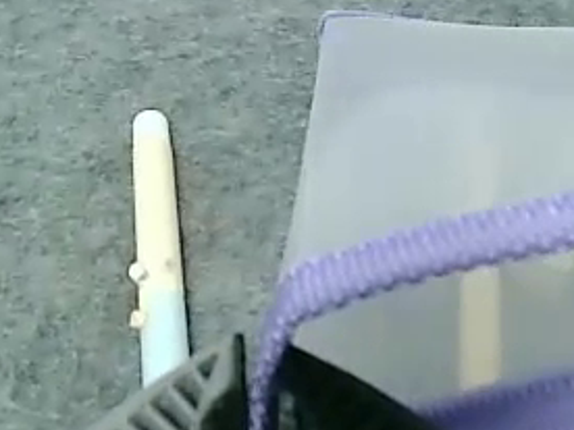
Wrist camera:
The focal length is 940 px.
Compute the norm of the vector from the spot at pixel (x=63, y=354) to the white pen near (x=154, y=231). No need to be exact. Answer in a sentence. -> The spot at pixel (x=63, y=354) and the white pen near (x=154, y=231) sit about 4 centimeters from each other.
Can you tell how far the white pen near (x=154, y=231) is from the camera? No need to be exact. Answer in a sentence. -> The camera's distance to the white pen near (x=154, y=231) comes out to 26 centimeters.
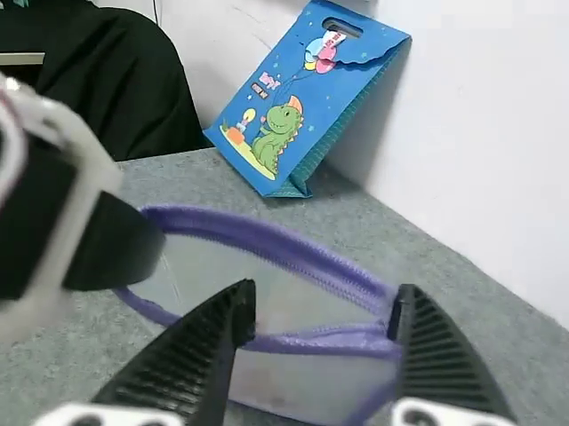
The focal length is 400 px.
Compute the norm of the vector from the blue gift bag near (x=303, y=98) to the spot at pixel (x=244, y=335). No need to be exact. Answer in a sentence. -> The blue gift bag near (x=303, y=98) and the spot at pixel (x=244, y=335) sit about 45 centimeters from each other.
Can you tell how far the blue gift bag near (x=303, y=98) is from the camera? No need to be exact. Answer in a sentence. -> The camera's distance to the blue gift bag near (x=303, y=98) comes out to 53 centimeters.
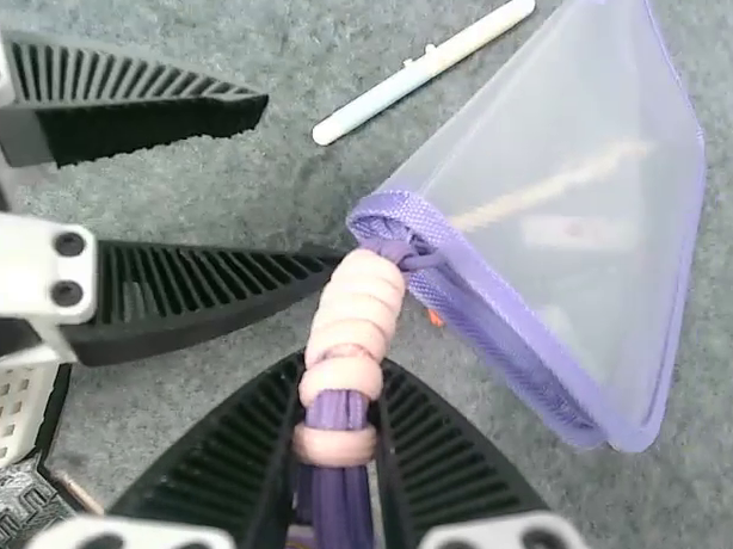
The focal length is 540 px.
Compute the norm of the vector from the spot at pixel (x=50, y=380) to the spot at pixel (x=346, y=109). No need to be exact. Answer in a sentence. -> The spot at pixel (x=50, y=380) and the spot at pixel (x=346, y=109) sit about 20 centimeters from each other.
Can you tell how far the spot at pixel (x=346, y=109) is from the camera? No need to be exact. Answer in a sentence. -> The camera's distance to the spot at pixel (x=346, y=109) comes out to 28 centimeters.
